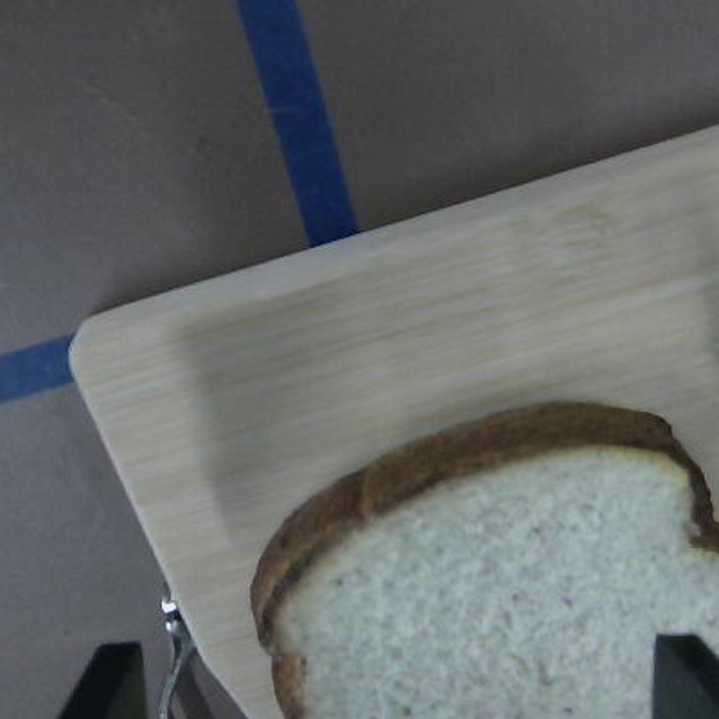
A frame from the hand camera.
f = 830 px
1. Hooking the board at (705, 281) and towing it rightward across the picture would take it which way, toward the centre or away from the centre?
Away from the centre.
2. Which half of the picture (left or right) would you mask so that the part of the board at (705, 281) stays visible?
Left.
